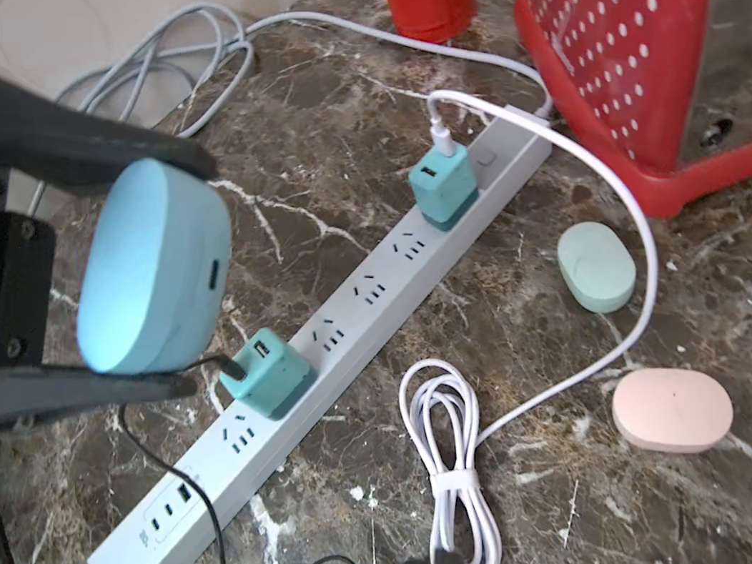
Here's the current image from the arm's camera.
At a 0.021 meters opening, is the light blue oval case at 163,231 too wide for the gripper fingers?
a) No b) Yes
b) Yes
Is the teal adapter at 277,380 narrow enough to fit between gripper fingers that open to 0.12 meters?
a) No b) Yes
b) Yes
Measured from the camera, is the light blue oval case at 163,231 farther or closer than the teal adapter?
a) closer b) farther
a) closer
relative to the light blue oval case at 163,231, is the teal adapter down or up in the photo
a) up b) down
b) down
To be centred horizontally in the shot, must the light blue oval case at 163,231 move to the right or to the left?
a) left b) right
b) right
